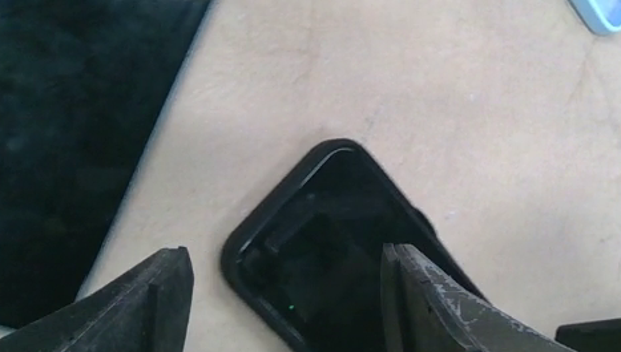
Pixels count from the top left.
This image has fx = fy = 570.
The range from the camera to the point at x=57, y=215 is 17.6 centimeters.
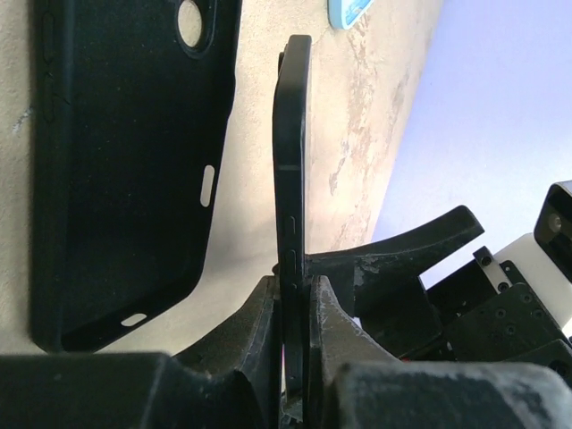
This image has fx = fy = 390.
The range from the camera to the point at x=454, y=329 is 20.3 centimeters.
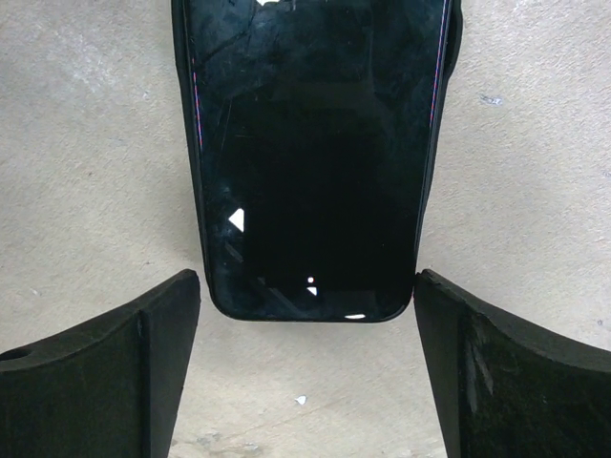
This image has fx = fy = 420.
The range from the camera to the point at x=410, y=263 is 13.5 centimeters.
